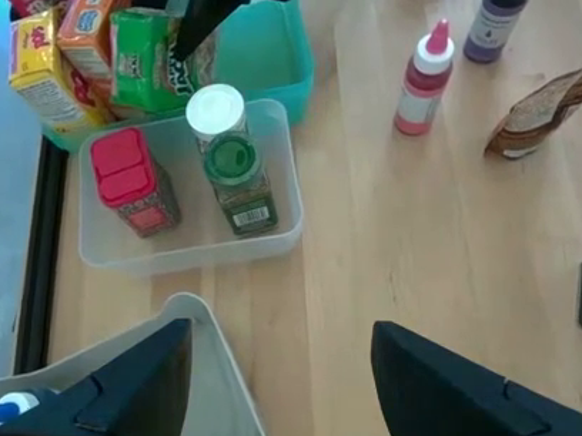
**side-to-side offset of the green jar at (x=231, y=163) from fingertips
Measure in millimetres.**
16mm left, roughly.

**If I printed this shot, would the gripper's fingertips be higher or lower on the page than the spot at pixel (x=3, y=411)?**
In the shot, the gripper's fingertips appear higher than the spot at pixel (x=3, y=411).

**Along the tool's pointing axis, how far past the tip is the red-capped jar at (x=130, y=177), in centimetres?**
Roughly 27.6cm ahead of the tips.

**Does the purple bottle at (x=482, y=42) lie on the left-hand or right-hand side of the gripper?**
The answer is right.

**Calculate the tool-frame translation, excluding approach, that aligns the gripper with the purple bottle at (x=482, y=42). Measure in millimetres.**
Go 213mm right and 100mm up.

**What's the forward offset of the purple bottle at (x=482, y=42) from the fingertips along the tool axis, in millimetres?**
367mm ahead.

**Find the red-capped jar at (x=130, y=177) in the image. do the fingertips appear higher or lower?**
In the image, the fingertips appear lower than the red-capped jar at (x=130, y=177).

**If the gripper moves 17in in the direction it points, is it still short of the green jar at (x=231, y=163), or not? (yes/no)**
no

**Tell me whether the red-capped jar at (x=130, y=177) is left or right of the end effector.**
Should be left.

